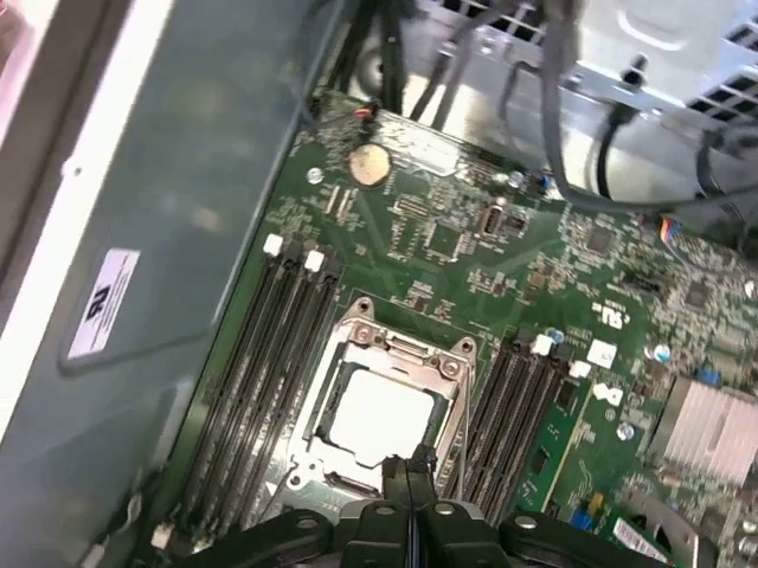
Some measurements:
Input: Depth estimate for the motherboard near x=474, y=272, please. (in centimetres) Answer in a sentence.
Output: The motherboard near x=474, y=272 has a depth from the camera of 23.9 cm.
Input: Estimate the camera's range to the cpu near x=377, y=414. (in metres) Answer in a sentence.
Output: In camera coordinates, the cpu near x=377, y=414 has a depth of 0.230 m.
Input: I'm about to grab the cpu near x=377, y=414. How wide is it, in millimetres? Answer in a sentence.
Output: To fit around the cpu near x=377, y=414, the fingers should spread 44 mm.
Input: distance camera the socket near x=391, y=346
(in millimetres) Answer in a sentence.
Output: The socket near x=391, y=346 has a depth from the camera of 232 mm.
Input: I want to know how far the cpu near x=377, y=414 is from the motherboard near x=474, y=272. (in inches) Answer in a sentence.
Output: The direct distance between the cpu near x=377, y=414 and the motherboard near x=474, y=272 works out to 3.4 in.
